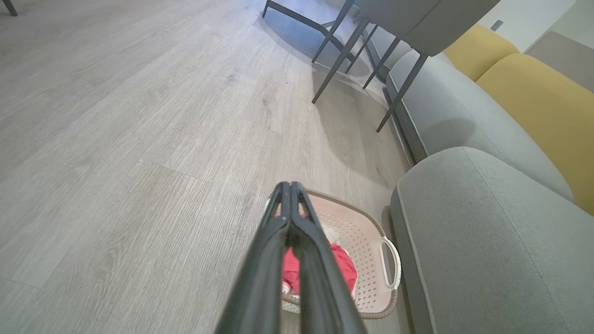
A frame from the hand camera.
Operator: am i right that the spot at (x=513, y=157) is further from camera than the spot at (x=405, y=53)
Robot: Nope.
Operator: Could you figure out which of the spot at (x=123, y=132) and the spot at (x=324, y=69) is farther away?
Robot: spot at (x=324, y=69)
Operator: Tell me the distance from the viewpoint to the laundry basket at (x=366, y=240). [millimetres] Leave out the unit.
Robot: 552
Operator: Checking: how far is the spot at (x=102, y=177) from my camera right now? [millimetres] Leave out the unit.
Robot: 495
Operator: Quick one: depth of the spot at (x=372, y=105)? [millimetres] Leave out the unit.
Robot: 1405
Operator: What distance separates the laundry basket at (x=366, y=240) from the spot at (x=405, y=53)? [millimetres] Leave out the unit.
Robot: 1554
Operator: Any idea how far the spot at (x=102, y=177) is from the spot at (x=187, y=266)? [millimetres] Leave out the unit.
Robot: 282
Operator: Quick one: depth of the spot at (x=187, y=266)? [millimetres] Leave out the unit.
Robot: 449
